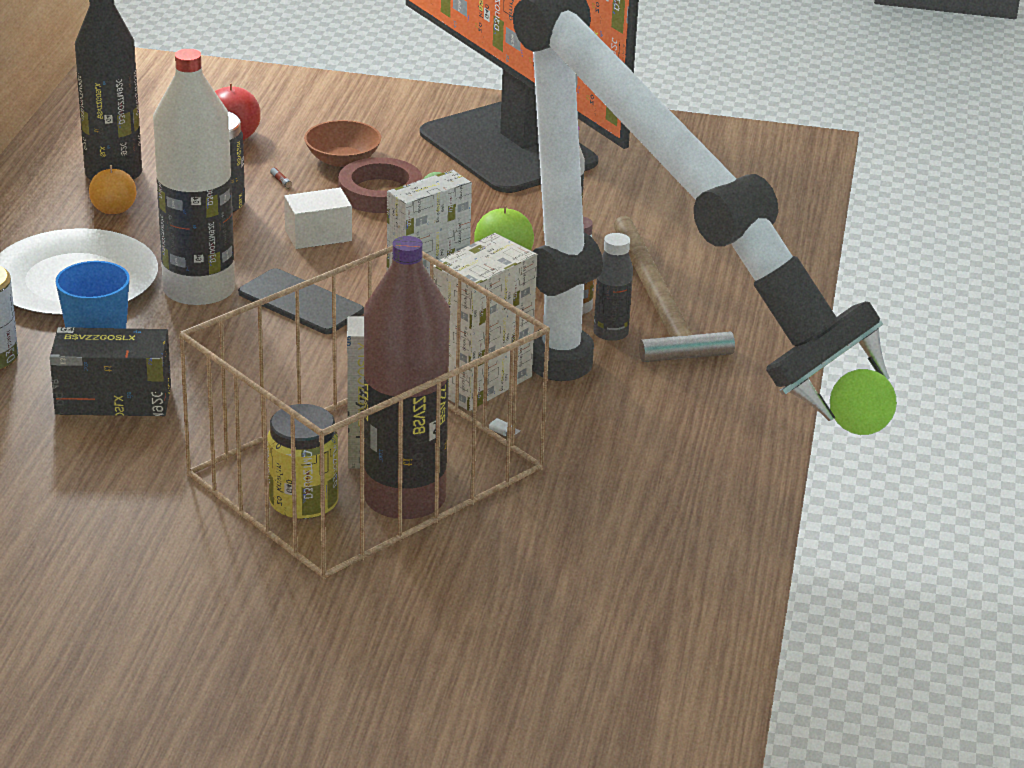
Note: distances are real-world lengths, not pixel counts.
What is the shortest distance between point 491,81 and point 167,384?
7.951 feet

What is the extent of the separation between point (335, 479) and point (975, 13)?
325.0cm

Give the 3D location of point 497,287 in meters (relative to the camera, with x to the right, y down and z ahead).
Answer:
(-0.016, -0.107, 2.560)

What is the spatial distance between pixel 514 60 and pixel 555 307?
555mm

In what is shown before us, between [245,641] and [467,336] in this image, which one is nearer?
[245,641]

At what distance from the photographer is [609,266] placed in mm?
2704

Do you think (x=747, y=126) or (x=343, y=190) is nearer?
(x=343, y=190)

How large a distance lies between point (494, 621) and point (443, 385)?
253 mm

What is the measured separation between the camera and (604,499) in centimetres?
248.4

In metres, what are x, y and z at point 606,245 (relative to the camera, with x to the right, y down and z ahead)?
(0.111, -0.162, 2.697)

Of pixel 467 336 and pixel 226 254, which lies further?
pixel 226 254

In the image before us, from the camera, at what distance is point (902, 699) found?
328.3cm

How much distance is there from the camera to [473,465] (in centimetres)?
243.9

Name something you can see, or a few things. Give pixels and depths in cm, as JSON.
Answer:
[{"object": "plate", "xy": [66, 249], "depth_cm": 287.7}, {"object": "bottle", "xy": [614, 289], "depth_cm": 271.5}]

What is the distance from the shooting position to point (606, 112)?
9.603ft

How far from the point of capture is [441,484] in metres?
2.45

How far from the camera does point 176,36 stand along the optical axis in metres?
5.05

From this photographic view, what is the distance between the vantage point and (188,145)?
8.765 ft
